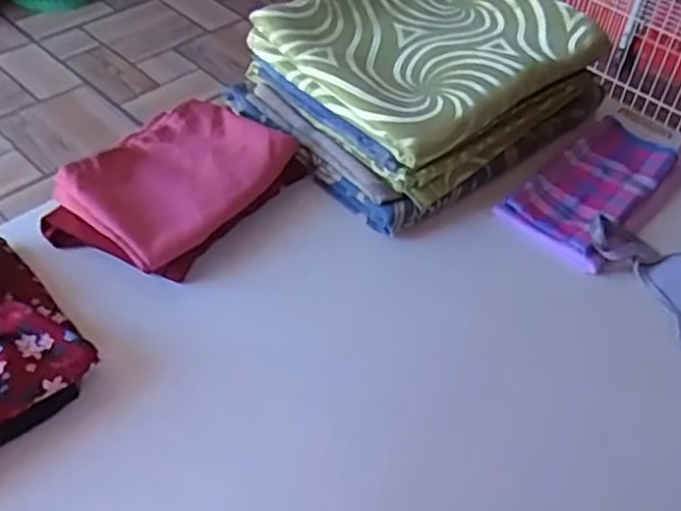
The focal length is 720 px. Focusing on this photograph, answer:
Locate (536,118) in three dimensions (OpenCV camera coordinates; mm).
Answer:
(231, -162, 835)

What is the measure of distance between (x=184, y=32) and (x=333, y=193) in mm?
1839

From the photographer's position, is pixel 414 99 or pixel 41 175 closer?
pixel 414 99

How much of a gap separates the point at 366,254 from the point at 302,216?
7.7 centimetres

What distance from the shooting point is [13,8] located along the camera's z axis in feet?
7.950

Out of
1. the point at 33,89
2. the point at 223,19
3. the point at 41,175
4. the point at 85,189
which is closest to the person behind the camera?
the point at 85,189

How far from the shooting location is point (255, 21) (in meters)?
0.788

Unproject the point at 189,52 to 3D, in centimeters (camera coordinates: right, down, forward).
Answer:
(-46.7, -62.8, 224.7)

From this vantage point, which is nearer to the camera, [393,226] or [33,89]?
[393,226]

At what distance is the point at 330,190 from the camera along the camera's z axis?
778 mm

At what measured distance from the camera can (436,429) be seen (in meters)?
0.797

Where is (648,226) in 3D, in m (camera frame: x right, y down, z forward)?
(0.330, -0.031, 0.752)

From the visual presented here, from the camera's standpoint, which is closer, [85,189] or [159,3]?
[85,189]

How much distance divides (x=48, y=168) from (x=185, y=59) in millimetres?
560

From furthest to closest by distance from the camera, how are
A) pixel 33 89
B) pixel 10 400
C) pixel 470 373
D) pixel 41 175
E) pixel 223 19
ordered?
pixel 223 19 → pixel 33 89 → pixel 41 175 → pixel 470 373 → pixel 10 400

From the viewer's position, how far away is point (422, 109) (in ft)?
2.392

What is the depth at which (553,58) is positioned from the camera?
798 mm

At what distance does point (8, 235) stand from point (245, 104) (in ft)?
0.959

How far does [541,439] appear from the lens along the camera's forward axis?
769 mm

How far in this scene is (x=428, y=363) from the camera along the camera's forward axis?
2.549 feet

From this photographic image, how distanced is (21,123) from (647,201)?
173.0cm

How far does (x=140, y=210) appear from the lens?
0.701 meters

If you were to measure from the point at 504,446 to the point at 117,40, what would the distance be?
6.667 ft
